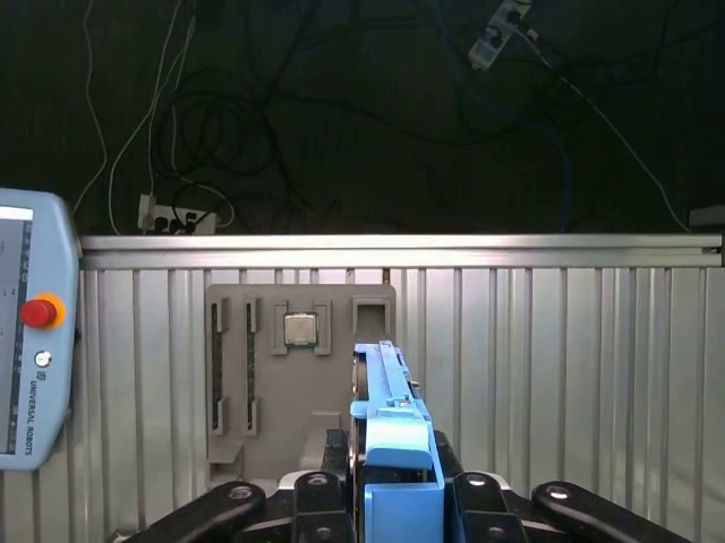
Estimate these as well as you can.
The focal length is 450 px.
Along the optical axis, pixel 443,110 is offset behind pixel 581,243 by 32.8 inches.
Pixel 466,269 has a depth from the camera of 19.8 inches.
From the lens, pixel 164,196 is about 52.6 inches away.
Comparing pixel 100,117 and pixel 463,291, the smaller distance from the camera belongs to pixel 463,291.
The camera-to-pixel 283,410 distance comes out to 19.4 inches.
